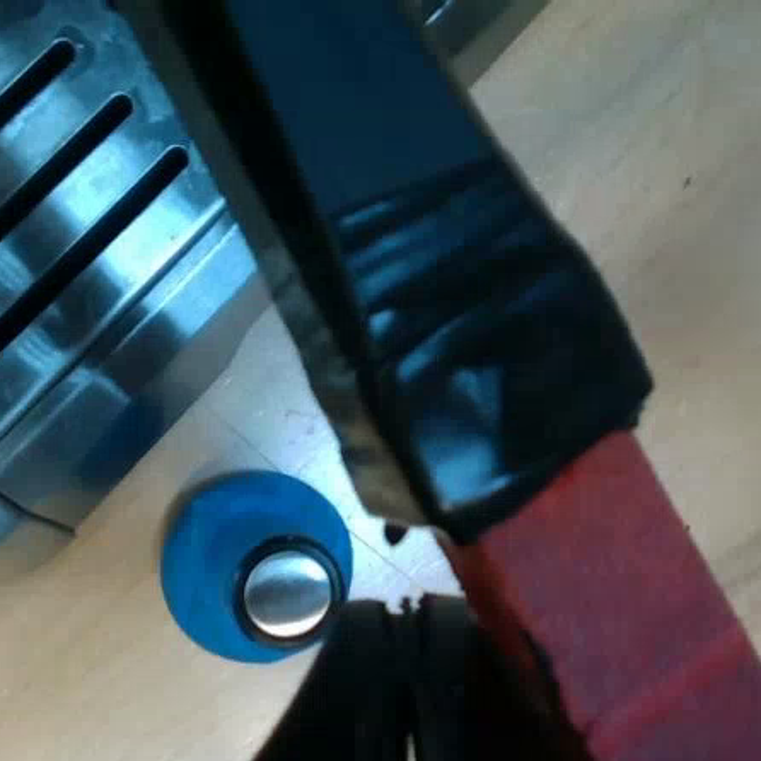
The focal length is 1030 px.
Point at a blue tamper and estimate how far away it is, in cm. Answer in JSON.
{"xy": [253, 572], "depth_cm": 20.8}
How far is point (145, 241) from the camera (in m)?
0.22
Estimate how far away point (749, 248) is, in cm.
31.4
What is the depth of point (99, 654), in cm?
26.4
